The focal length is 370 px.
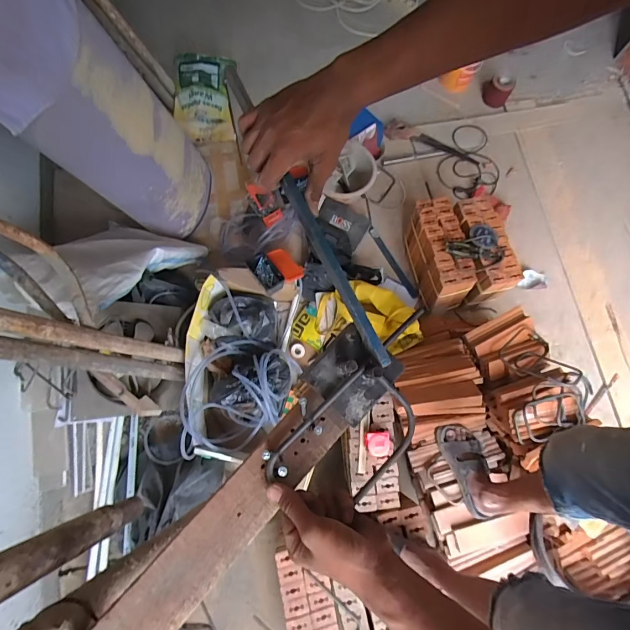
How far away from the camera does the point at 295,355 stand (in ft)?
4.468

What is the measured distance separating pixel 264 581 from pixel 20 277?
3.558 feet

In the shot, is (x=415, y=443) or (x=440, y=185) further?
(x=440, y=185)

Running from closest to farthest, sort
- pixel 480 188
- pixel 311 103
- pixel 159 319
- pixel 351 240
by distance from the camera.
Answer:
pixel 311 103, pixel 159 319, pixel 351 240, pixel 480 188

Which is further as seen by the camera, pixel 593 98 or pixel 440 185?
pixel 593 98

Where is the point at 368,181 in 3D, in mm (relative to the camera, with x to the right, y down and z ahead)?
(215, -534, 1487)

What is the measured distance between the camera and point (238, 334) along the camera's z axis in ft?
4.098

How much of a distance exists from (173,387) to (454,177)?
1403 mm

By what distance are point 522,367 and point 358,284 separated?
0.577 metres

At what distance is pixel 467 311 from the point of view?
1.476m

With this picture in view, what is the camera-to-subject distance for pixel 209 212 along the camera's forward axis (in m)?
1.534

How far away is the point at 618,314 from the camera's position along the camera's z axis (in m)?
1.482

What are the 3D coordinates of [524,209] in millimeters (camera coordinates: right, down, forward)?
(868, -436, 1544)

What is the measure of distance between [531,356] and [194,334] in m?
1.042

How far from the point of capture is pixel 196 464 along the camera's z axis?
1.139 m

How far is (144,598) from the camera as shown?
0.344 meters

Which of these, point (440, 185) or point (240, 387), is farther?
point (440, 185)

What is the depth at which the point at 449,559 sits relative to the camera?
1040 mm

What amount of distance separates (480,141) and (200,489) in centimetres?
179.8

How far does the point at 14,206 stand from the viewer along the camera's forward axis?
1.336 meters

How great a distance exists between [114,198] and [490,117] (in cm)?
165.6

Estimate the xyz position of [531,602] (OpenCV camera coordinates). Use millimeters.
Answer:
(347, 460, 599)

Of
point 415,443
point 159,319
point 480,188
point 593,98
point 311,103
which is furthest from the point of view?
point 593,98
